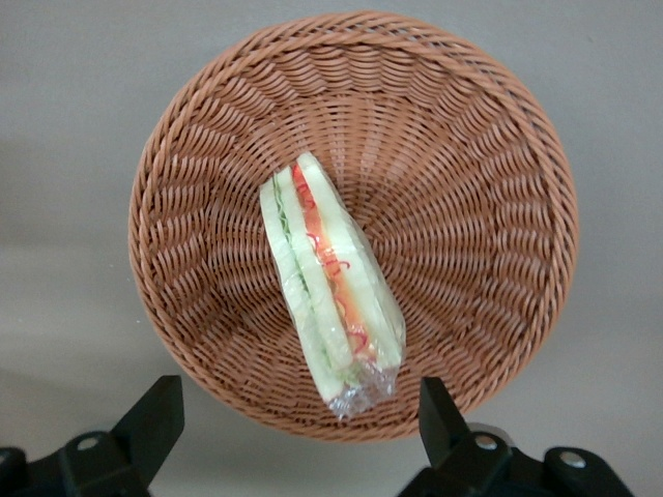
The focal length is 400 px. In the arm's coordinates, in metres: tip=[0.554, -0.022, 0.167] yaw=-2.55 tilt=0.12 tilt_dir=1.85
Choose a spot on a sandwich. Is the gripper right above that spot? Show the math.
Sandwich: at (329, 286)
Where the gripper would land: (315, 322)
Offset right in the image ≈ 0.007 m
Offset up in the image ≈ 0.016 m
Image right, in the arm's axes = (cos(yaw), sin(yaw)) = (cos(-2.55), sin(-2.55)) = (-0.830, -0.558)
Image up, in the arm's axes = (-sin(yaw), cos(yaw)) = (0.558, -0.830)
Move = offset right × image right + offset up × image up = 0.007 × (-0.830, -0.558) + 0.016 × (0.558, -0.830) = (0.003, -0.017) m
New position = tip + move = (0.554, -0.022) + (0.003, -0.017) = (0.557, -0.039) m
Length of the move = √(0.003² + (-0.017)²) = 0.017 m
Lined up (within 0.02 m)? 0.017 < 0.02, so yes
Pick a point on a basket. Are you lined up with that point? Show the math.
Basket: at (467, 206)
Where the gripper would land: (315, 322)
Offset right in the image ≈ 0.105 m
Offset up in the image ≈ 0.047 m
Image right, in the arm's axes = (cos(yaw), sin(yaw)) = (cos(-2.55), sin(-2.55)) = (-0.830, -0.558)
Image up, in the arm's axes = (-sin(yaw), cos(yaw)) = (0.558, -0.830)
Move = offset right × image right + offset up × image up = 0.105 × (-0.830, -0.558) + 0.047 × (0.558, -0.830) = (-0.061, -0.098) m
New position = tip + move = (0.554, -0.022) + (-0.061, -0.098) = (0.493, -0.120) m
Length of the move = √((-0.061)² + (-0.098)²) = 0.115 m
Lined up (within 0.02 m)? 0.115 ≥ 0.02, so no
